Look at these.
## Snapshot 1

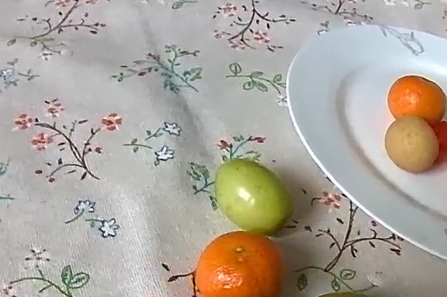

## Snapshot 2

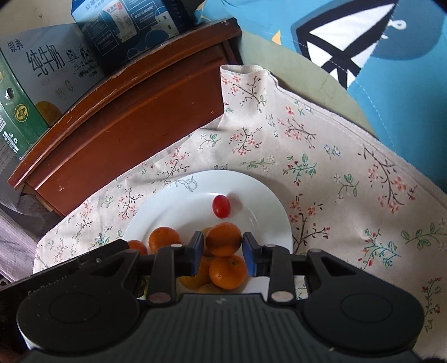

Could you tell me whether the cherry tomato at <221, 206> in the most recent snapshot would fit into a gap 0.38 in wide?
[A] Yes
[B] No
[B] No
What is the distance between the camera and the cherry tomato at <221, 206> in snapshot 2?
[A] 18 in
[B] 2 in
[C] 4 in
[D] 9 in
[D] 9 in
